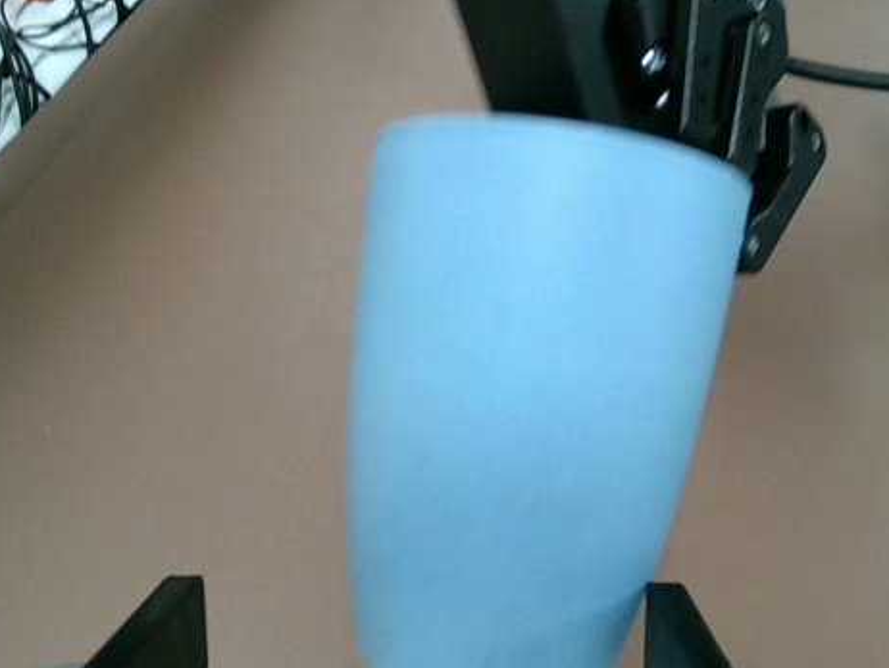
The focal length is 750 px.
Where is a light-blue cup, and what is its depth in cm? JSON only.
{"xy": [549, 274], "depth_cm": 12.4}
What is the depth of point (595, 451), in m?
0.129
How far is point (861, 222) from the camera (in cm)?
77.3
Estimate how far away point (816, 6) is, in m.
1.042
